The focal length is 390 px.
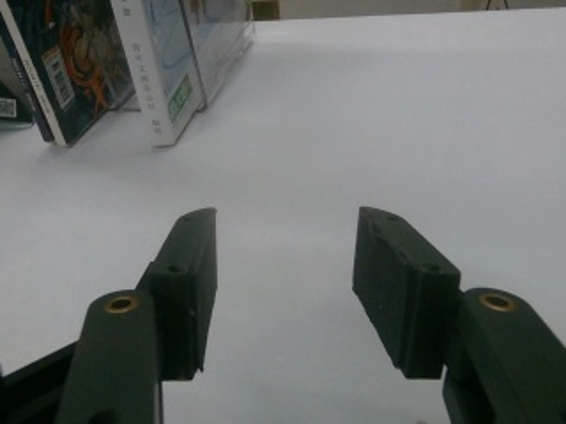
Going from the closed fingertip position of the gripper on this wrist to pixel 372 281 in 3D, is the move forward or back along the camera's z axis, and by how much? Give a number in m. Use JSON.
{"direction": "back", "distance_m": 0.020}

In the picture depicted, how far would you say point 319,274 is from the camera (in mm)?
181

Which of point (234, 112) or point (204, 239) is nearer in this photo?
point (204, 239)

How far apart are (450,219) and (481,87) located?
0.456 ft

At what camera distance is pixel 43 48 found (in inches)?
9.32

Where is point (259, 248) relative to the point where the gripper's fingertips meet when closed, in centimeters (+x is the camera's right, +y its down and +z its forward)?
(-1.2, 1.2, 8.2)

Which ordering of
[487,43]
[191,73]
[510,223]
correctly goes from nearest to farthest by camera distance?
[510,223]
[191,73]
[487,43]

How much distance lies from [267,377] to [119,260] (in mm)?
100

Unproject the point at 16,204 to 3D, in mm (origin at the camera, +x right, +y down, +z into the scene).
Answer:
(-173, -5, 236)

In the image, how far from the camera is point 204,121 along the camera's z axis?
0.286 meters

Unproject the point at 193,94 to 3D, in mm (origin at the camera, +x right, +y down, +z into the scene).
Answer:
(-67, -87, 281)

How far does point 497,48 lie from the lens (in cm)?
32.5

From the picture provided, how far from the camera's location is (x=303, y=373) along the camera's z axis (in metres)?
0.149

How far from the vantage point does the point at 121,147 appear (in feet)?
0.892

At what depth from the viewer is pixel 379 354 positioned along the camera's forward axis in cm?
15.3

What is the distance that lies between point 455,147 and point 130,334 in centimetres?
22.8

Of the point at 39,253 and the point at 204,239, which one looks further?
the point at 39,253

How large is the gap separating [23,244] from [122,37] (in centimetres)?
13.1

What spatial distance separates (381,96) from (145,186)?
18.0 centimetres

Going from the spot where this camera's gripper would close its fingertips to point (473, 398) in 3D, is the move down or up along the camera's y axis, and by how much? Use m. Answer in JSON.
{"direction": "down", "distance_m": 0.026}

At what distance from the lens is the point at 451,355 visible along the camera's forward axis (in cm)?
7.5

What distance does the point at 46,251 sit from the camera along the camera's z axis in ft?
0.668

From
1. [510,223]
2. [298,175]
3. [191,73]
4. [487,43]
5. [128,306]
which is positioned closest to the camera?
[128,306]

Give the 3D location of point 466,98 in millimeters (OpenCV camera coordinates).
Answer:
(126, -79, 277)

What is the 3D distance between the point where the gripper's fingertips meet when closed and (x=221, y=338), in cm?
7.2

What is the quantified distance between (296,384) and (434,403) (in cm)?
4.9

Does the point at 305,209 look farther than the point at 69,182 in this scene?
No
